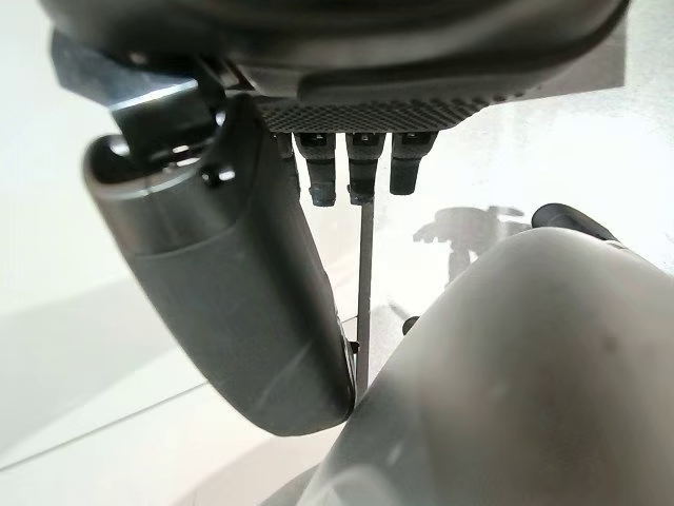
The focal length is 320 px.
Q: At what distance from the camera does the spot at pixel (154, 404) appear? A rough figure will do. Say it as you would aloud.
A: Three hundred forty-nine millimetres
Q: Tell me how far into the scene the spot at pixel (633, 286) sits, measured from the camera. A rough figure will do. Say it as you would aloud.
A: One hundred twenty-nine millimetres
Q: Say the depth of the spot at pixel (447, 338). A rough figure will do. Say it as you would aloud.
A: One hundred four millimetres
Q: Tell me how far into the scene the spot at pixel (477, 84) sits, measured from the camera. A rough figure will do. Say it as you would aloud.
A: Sixty-two millimetres
Q: how far is it the spot at pixel (447, 338) to the spot at pixel (395, 16)
A rough figure will do. Say it as you would aloud.
A: Eighty-eight millimetres
Q: The spot at pixel (281, 110) — depth? A rough figure will do. Say it as you would aloud.
A: Eighty millimetres
Q: I'd like the distance from the camera to the spot at pixel (377, 386). A rough figure will do. Say it as you would aloud.
A: Ninety-eight millimetres
Q: The spot at pixel (395, 16) closer than 20 millimetres to the lens?
A: No
